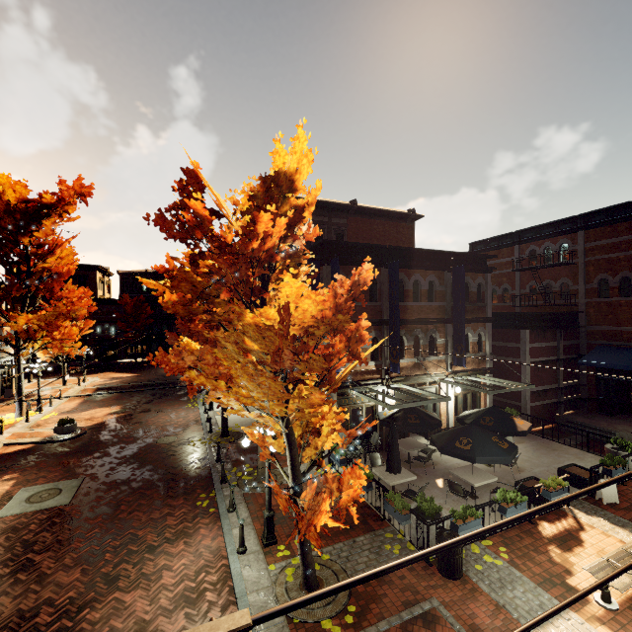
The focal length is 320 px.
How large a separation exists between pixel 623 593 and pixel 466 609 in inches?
151

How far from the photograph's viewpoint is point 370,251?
48.8 feet

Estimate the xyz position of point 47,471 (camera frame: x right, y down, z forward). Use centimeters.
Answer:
(-1174, 681, 1384)

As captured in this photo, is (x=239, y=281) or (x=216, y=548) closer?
(x=239, y=281)

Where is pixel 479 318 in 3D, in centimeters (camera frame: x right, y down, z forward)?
(903, 14, 1745)

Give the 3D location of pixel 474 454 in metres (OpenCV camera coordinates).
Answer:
(5.03, 4.40, 10.02)

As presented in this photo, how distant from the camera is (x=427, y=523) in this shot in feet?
27.1

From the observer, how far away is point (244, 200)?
657 centimetres

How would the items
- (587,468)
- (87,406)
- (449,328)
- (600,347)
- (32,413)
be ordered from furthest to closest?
(87,406)
(32,413)
(600,347)
(449,328)
(587,468)

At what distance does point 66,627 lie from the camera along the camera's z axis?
6.81 meters

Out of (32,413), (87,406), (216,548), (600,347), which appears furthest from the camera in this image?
(87,406)

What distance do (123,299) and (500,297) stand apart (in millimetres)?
48746

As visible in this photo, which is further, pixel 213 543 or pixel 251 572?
pixel 213 543

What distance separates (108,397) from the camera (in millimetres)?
26812

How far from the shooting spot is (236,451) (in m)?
15.3

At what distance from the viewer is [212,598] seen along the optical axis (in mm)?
7453

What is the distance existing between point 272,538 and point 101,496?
7.37 metres

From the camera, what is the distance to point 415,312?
52.4 feet

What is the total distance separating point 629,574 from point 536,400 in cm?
1220

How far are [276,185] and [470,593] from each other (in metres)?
10.3

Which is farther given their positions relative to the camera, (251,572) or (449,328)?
(449,328)

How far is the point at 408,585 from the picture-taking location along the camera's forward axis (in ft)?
25.1

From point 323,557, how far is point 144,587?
449cm
